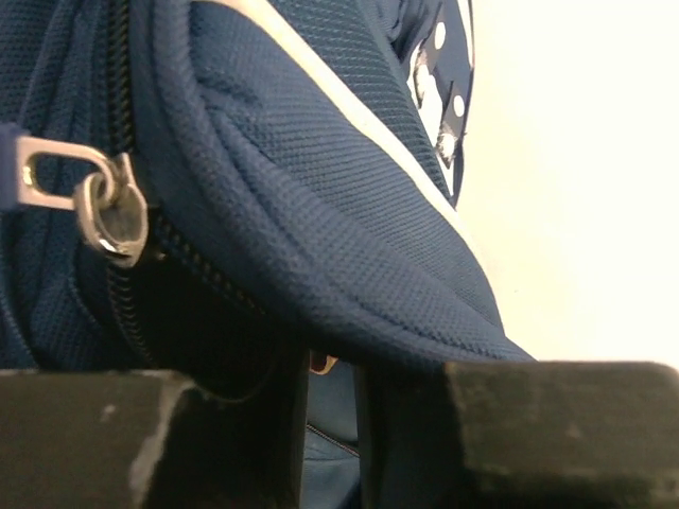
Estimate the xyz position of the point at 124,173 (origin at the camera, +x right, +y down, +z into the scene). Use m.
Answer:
(-0.033, -0.013, 0.063)

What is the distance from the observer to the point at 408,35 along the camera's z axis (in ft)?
0.649

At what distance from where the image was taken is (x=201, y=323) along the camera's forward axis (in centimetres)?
7.2

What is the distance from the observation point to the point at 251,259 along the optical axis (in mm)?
61

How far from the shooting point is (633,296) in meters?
0.567

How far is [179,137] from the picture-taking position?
0.061 m

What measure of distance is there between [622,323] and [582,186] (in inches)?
7.95

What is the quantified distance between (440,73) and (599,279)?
46.8cm

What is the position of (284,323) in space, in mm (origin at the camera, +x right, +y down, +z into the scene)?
(-9, 10, 64)

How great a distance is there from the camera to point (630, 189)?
54.9 cm

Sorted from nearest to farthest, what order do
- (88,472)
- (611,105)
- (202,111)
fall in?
1. (88,472)
2. (202,111)
3. (611,105)

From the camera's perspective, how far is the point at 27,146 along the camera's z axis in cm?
6.2

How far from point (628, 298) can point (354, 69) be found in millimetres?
631

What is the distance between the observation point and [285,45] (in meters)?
0.075

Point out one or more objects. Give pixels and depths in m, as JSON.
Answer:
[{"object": "metal zip slider", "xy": [110, 212], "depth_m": 0.063}]

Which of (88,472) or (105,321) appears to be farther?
(105,321)

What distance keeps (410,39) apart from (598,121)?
1.569 ft

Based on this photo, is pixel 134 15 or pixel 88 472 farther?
pixel 134 15
